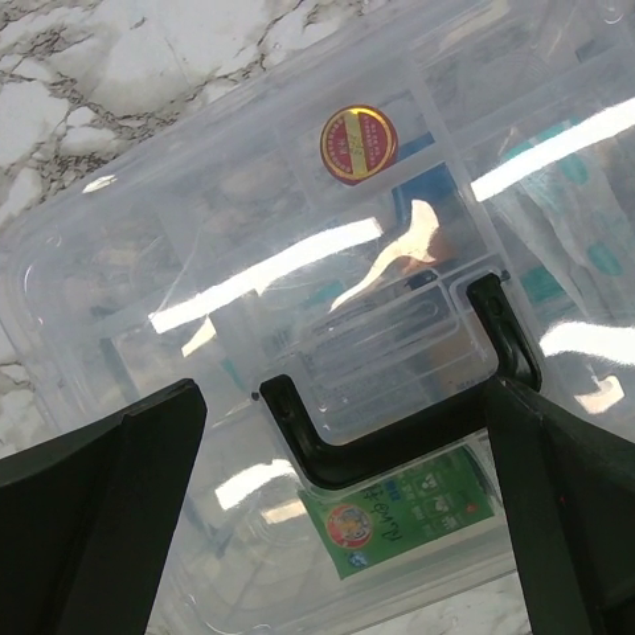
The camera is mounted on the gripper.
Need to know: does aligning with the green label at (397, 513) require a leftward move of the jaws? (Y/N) N
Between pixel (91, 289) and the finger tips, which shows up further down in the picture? the finger tips
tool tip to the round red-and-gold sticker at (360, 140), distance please roughly 2.9 in
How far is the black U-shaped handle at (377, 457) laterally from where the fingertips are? right by 0.4 in
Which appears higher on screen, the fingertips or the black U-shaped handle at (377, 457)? the fingertips
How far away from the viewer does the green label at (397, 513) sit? roughly 6.5 in
